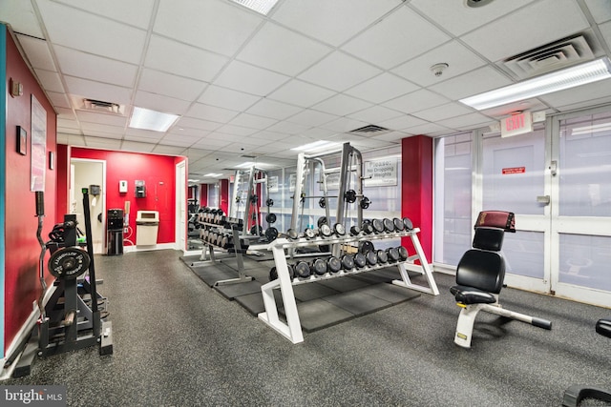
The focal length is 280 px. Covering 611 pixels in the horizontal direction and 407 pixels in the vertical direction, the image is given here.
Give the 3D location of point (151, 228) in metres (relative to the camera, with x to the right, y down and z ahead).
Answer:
(-3.65, 0.59, 6.64)

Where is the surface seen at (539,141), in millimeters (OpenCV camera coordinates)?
(3371, -893, 4031)

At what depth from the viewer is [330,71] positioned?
8.86 feet

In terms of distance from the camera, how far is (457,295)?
8.10ft

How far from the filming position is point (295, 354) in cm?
226

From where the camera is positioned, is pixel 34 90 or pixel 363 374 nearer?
pixel 363 374

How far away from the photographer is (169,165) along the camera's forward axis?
23.1ft

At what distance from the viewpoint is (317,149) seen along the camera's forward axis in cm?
653

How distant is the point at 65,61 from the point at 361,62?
2644 millimetres

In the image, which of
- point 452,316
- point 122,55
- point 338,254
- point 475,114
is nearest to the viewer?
point 122,55

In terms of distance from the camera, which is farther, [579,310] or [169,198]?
[169,198]

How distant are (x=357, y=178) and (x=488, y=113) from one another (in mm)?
2186

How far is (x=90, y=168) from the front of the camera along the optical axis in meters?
6.84

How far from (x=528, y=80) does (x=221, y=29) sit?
3003 mm

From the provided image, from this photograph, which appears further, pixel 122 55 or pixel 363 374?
pixel 122 55

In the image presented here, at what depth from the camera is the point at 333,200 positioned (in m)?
7.75

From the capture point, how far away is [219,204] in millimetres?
14203

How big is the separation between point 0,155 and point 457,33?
3380 mm

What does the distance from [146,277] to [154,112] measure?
2553 mm

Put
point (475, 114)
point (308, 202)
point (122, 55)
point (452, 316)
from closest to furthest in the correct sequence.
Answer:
point (122, 55)
point (452, 316)
point (475, 114)
point (308, 202)

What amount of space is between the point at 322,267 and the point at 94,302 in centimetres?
205

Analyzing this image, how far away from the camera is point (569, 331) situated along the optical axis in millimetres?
2746

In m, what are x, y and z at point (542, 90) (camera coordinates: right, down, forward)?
(2.61, -1.25, 3.09)
